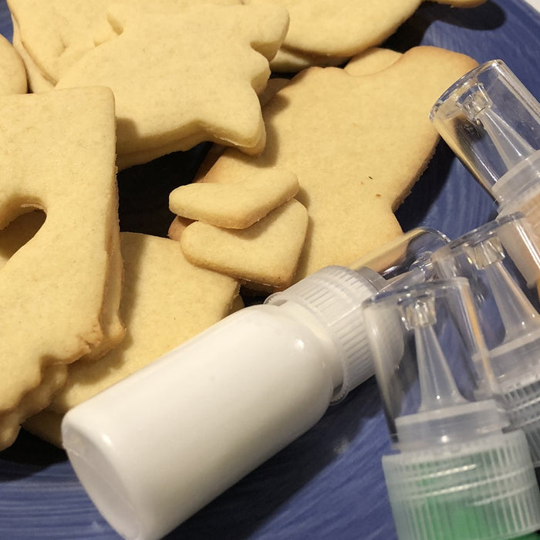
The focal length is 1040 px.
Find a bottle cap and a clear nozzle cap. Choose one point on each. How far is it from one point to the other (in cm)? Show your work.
Bottle cap: pixel (355, 289), depth: about 24.7 cm
Clear nozzle cap: pixel (430, 364), depth: about 22.9 cm
Offset across the image: about 2.2 cm
Depth offset = 24.7 - 22.9 = 1.8 cm
Straight-line distance = sqrt(offset across the image^2 + depth offset^2) = sqrt(2.2^2 + 1.8^2) = 2.8 cm
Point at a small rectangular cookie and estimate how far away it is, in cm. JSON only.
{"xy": [235, 199], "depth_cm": 25.8}
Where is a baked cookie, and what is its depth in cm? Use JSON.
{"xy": [352, 149], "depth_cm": 28.6}
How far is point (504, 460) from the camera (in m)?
0.214
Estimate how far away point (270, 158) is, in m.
0.285
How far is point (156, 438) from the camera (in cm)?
21.8
